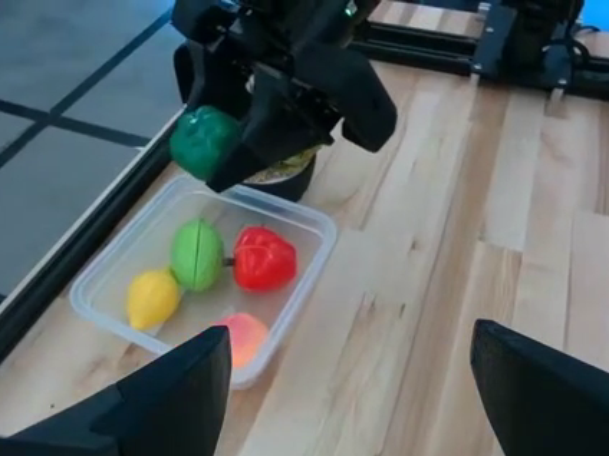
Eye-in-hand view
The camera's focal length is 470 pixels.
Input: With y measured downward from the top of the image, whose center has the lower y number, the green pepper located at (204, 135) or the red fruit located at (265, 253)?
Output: the green pepper
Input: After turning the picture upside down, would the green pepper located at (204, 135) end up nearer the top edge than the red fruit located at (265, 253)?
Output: no
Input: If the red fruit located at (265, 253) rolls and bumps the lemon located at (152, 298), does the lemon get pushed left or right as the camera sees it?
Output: left
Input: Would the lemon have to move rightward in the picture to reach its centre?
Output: yes
